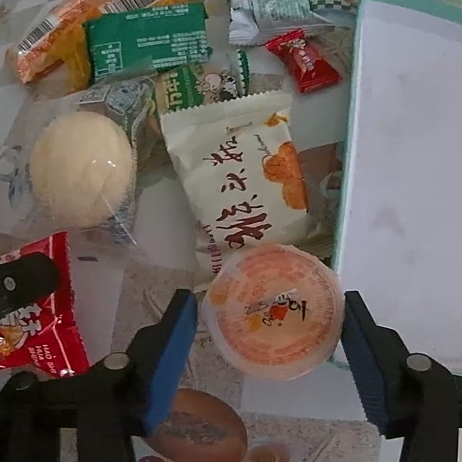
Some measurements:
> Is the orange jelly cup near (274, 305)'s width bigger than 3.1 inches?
no
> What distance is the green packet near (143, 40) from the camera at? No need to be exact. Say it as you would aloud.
seven inches
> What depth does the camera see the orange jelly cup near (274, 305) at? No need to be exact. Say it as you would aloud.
four inches
